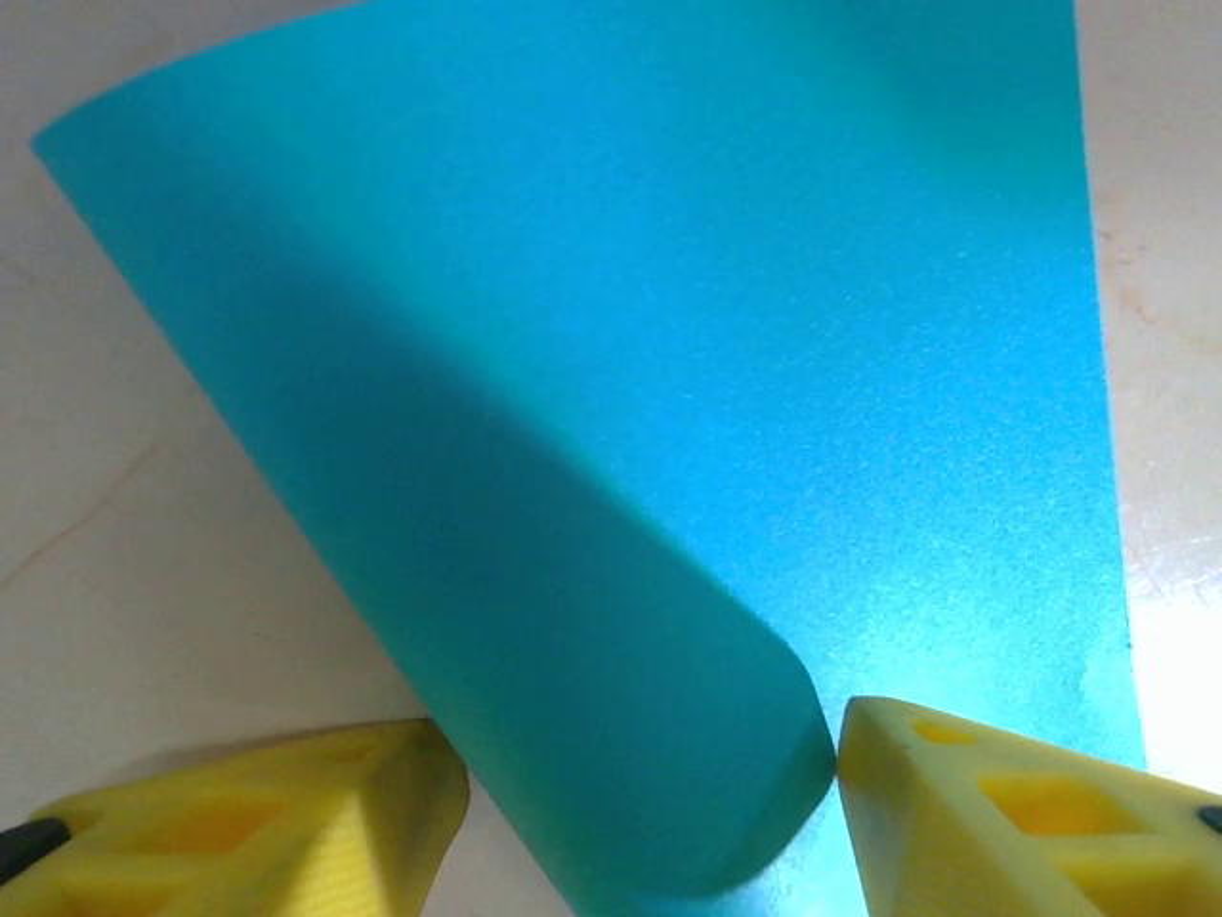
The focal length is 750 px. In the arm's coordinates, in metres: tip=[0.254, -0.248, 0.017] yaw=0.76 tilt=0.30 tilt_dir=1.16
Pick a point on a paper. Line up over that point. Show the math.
Paper: at (726, 346)
Where the gripper would land: (624, 737)
Error right in the image: about 0.011 m
Error up in the image: about 0.049 m
Image right, in the arm's axes = (cos(yaw), sin(yaw)) = (cos(0.76), sin(0.76)) = (0.725, 0.689)
Image up, in the arm's axes = (-sin(yaw), cos(yaw)) = (-0.689, 0.725)
Move = error right * image right + error up * image up = 0.011 * (0.725, 0.689) + 0.049 * (-0.689, 0.725) = (-0.026, 0.043) m
Target = tip + move = (0.254, -0.248) + (-0.026, 0.043) = (0.228, -0.205) m
Length of the move = sqrt((-0.026)^2 + 0.043^2) = 0.050 m
Lined up before the move (within 0.02 m)? 0.050 >= 0.02, so no
